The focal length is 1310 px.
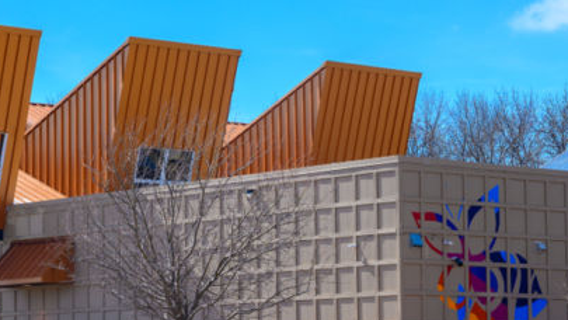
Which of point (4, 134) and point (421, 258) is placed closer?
point (421, 258)

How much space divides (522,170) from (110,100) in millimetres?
12244

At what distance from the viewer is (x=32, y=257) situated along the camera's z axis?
3110cm

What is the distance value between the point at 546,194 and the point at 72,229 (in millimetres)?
10799

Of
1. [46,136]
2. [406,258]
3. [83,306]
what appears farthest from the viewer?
[46,136]

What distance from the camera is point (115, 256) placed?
2545cm

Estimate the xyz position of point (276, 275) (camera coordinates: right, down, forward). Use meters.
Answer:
(-0.14, 2.39, 26.95)

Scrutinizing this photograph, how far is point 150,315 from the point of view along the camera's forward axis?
25114 millimetres

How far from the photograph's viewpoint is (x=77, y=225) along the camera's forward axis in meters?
29.7

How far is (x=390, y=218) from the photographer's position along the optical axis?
25265 millimetres

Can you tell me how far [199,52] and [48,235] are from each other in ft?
24.3

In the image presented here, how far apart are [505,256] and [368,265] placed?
2905 millimetres

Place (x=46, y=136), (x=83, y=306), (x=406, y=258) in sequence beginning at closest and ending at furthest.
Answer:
(x=406, y=258)
(x=83, y=306)
(x=46, y=136)

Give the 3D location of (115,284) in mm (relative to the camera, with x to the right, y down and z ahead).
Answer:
(-3263, 2407, 25223)

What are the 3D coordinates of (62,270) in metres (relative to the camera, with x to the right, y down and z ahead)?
(-5.12, 2.55, 30.04)

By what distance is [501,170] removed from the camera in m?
26.6

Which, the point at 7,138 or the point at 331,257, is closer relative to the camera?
the point at 331,257

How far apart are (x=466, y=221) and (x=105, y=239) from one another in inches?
279

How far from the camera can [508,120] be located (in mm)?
66430

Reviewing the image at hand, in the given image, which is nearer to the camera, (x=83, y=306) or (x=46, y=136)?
(x=83, y=306)

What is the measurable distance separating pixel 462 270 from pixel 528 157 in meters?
40.8

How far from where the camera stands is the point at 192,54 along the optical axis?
35.6 metres

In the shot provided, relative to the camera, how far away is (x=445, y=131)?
67.1m
